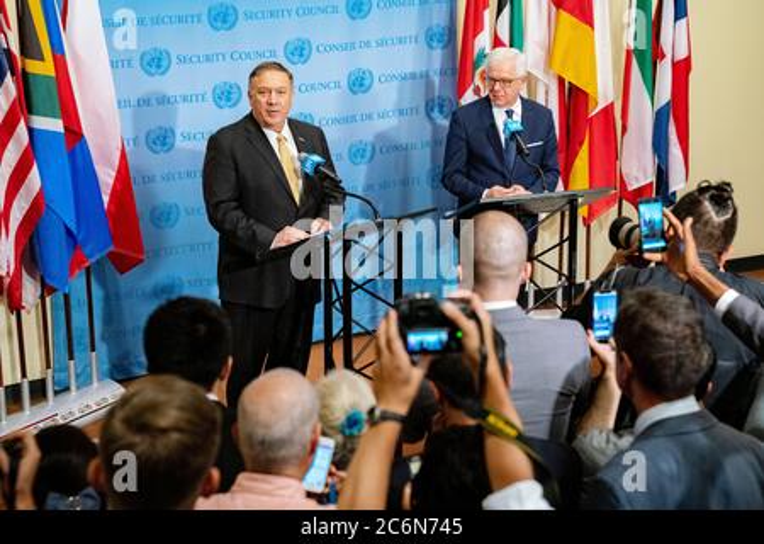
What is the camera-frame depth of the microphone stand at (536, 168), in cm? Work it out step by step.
Edges: (513, 132), (546, 189)
Actual size parallel to the image plane ≈ 27.2 cm
Apparent size = √((546 − 513)² + (189 − 132)²) = 66 px
Focal length ≈ 1050 px
Depth = focal length × actual size ÷ apparent size = 1050 × 27.2 ÷ 66 = 432.7 cm
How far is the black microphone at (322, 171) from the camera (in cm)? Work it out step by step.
Edges: (299, 157), (377, 208)
Actual size parallel to the image plane ≈ 36.1 cm
Apparent size = √((377 − 299)² + (208 − 157)²) = 93 px
Depth = focal length × actual size ÷ apparent size = 1050 × 36.1 ÷ 93 = 407.6 cm
